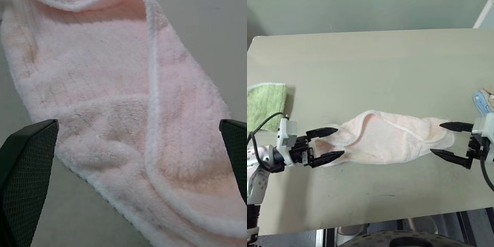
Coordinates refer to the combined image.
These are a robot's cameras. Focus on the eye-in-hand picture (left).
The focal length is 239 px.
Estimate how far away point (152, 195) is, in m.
0.14
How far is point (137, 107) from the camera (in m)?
0.18
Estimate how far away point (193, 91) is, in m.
0.18
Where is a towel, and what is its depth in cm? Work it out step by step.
Position in the image: (105, 95)
Edge pixels: (61, 160), (198, 64)
Size in pixels = √((198 − 61)² + (160 − 64)²) = 167 px
Actual size ≈ 13.4 cm
Distance from the camera = focal length × actual size ÷ size in pixels = 239 × 13.4 ÷ 167 = 19.2 cm
